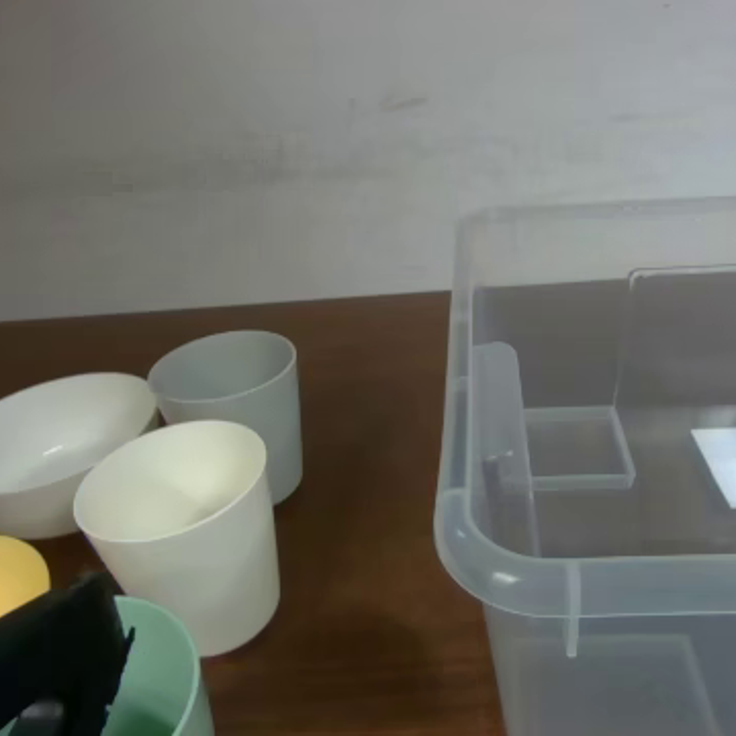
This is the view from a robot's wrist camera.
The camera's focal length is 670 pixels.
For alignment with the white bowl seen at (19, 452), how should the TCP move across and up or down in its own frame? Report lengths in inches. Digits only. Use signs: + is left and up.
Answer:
10.3, -5.9
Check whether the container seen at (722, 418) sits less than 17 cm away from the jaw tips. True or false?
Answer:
False.
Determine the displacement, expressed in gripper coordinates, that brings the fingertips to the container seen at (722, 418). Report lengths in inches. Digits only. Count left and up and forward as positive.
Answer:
-6.8, -5.4, 11.3
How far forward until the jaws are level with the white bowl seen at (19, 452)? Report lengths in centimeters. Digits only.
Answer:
26.8
